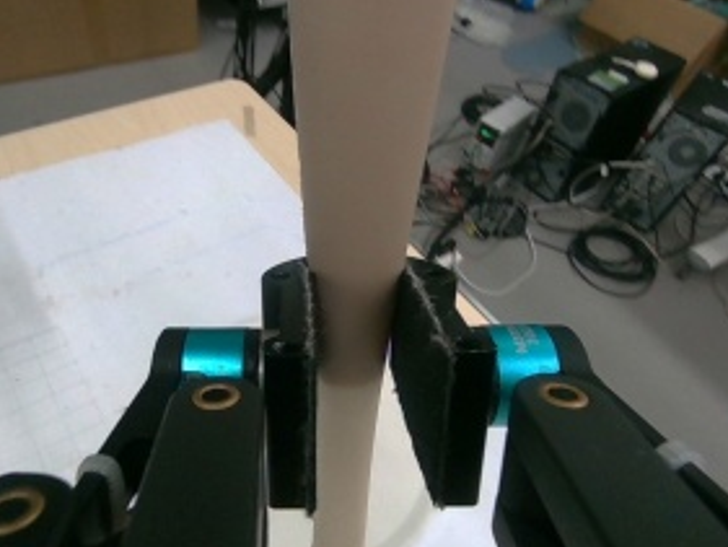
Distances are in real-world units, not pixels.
Operator: Distance between the spot at (501, 237) and the spot at (656, 537) please
Robot: 1.63 m
Operator: Distance between the spot at (690, 40) and the spot at (34, 92) please
Robot: 2.34 m
Operator: Distance between the spot at (446, 462) and the spot at (617, 112) please
Robot: 1.67 m
Operator: What's the distance from my viewpoint to the spot at (34, 92)?
Robot: 1.75 m
Operator: Can you tell if the spot at (454, 379) is more than 0.1 m away from the camera?
Robot: no
Operator: Which one is closer to the lens, the spot at (501, 237) or the spot at (656, 537), in this image?
Robot: the spot at (656, 537)
Operator: whats closer to the camera the spot at (617, 112) or the spot at (446, 462)
Robot: the spot at (446, 462)
Operator: Checking: how far is the spot at (690, 40) from my camera right now?
Robot: 2.23 m
